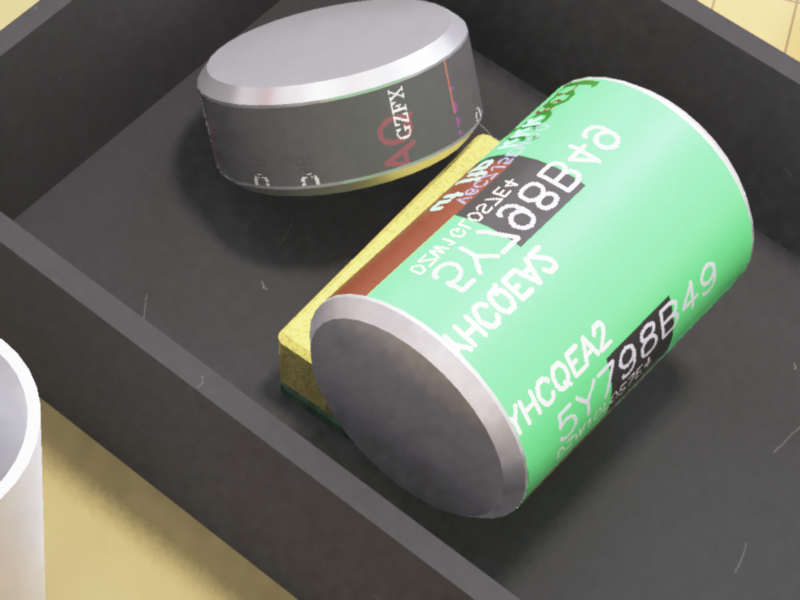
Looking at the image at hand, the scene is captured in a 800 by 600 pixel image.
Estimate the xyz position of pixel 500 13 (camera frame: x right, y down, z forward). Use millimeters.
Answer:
(33, -94, 723)

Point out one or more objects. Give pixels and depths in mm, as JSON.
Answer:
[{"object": "can", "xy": [341, 97], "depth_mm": 644}]

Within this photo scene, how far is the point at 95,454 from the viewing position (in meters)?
0.655

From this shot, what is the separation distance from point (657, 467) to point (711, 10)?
0.137m

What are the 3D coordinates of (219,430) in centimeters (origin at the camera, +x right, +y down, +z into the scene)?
(-4.8, 3.5, 58.7)

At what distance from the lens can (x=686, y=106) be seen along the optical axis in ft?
2.259

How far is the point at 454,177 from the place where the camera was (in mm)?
676

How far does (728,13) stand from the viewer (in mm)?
764

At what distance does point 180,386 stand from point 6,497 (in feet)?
0.228

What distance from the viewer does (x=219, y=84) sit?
2.181 ft

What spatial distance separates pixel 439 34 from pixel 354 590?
6.86 inches

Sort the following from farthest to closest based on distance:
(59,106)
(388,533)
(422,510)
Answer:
(59,106) > (422,510) > (388,533)

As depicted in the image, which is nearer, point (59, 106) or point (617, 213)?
point (617, 213)

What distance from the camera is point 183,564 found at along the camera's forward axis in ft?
2.082

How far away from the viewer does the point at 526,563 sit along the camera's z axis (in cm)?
63.4

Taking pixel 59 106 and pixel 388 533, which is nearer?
pixel 388 533

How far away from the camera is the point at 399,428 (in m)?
0.583

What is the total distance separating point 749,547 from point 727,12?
8.36 inches
